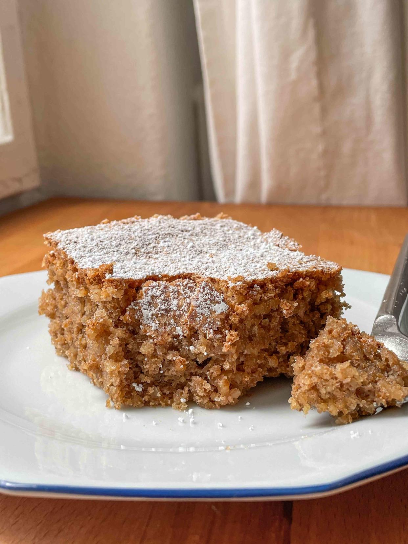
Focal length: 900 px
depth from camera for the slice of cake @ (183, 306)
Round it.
25 centimetres

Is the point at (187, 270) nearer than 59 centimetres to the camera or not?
Yes

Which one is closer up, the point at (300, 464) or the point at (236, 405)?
The point at (300, 464)

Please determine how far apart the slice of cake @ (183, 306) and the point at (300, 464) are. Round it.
6 centimetres

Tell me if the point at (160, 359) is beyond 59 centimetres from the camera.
No

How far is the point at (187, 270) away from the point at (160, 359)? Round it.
3 centimetres

